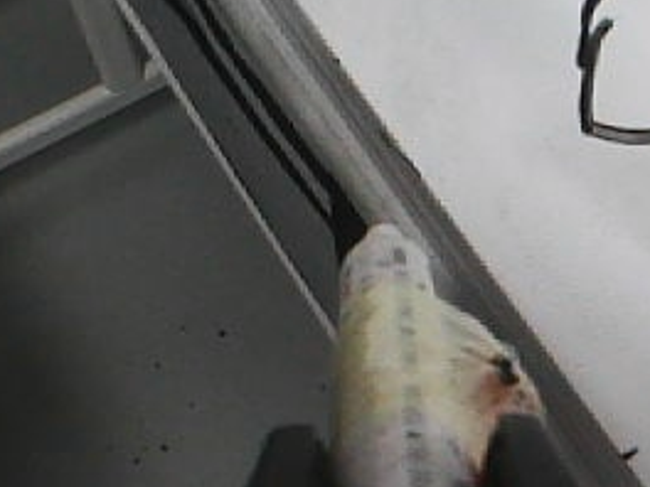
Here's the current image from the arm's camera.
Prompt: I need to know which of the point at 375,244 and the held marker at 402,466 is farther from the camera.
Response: the point at 375,244

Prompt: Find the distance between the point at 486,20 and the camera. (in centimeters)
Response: 25.2 centimeters

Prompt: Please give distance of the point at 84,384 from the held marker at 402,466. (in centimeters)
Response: 112.7 centimeters

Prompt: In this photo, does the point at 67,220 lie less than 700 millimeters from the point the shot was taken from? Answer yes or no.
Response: no

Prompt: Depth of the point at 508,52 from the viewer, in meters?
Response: 0.249 meters

